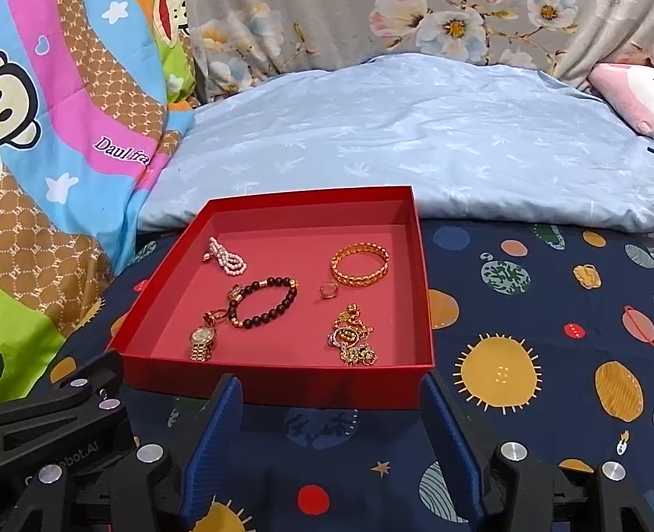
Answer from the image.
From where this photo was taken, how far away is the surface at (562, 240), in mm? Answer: approximately 363 mm
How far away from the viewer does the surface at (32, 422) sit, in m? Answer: approximately 0.072 m
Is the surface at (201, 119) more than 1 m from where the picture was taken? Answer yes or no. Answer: no
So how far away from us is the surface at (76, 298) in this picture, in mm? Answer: approximately 368 mm
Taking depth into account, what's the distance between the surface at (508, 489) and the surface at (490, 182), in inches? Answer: approximately 16.4 in
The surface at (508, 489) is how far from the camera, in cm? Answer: approximately 5.7 cm
